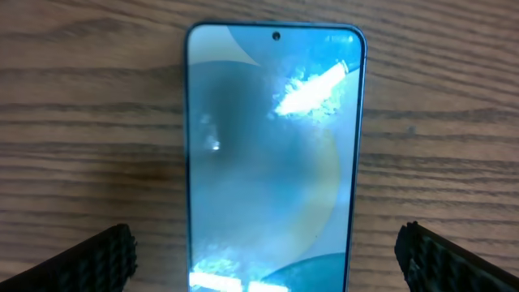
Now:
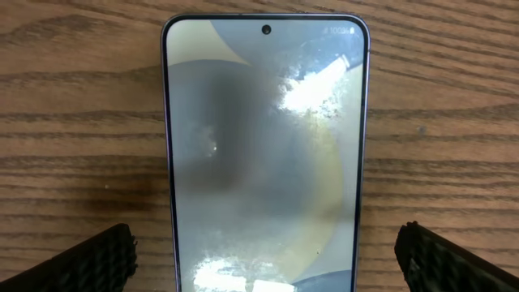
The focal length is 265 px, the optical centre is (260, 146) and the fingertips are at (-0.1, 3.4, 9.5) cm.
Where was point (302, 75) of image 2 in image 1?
[306, 76]
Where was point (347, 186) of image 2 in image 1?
[343, 177]
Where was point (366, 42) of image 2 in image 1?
[363, 50]
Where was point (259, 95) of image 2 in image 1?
[267, 93]
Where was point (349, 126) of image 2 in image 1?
[346, 123]
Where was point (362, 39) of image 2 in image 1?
[360, 47]
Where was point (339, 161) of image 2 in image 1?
[337, 154]
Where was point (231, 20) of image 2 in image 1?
[246, 27]
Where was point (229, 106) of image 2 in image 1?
[240, 102]
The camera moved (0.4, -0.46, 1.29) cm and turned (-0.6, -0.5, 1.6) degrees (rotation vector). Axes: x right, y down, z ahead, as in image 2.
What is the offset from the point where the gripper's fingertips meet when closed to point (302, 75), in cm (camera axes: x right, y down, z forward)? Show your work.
Same point in image 1: (306, 76)
Lens distortion: small
With the camera's turn undone = (306, 76) rotated by (0.6, 0.5, -1.6) degrees = (306, 72)
Disparity in x = 306 - 302 = 4 px, too small to triangulate
Depth by eye ~ 9.7 cm
Right of the camera = (x - centre x) * depth / focal length = (302 - 260) * 9.7 / 265 = 1.5 cm
Down from the camera = (y - centre y) * depth / focal length = (75 - 146) * 9.7 / 265 = -2.6 cm
From the fingertips = (right, down, depth) - fingertips = (1.5, -2.6, 9.7) - (-0.1, 3.4, 9.5) = (1.6, -6.0, 0.2) cm
If I closed now, would that point be between the fingertips? no
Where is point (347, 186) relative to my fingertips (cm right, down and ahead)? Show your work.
Same point in image 1: (343, 177)
Lens distortion: small
With the camera's turn undone = (343, 177) rotated by (0.6, 0.5, -1.6) degrees = (346, 172)
Disparity in y = 172 - 186 = -14 px
Pixels from centre = 172 - 146 = 26 px
Depth = (focal length * move down - pixels from centre * move ahead) / disparity = (265 * (-0.46) - 26 * 1.29) / (-14) = (-121.9 - 33.54) / (-14) = -155.44 / (-14) = 11.1 cm
Right of the camera = (x - centre x) * depth / focal length = (347 - 260) * 11.1 / 265 = 3.6 cm
Down from the camera = (y - centre y) * depth / focal length = (186 - 146) * 11.1 / 265 = 1.7 cm
From the fingertips = (right, down, depth) - fingertips = (3.6, 1.7, 11.1) - (-0.1, 3.4, 9.5) = (3.7, -1.7, 1.6) cm
If I closed now, would that point be between the fingertips? no
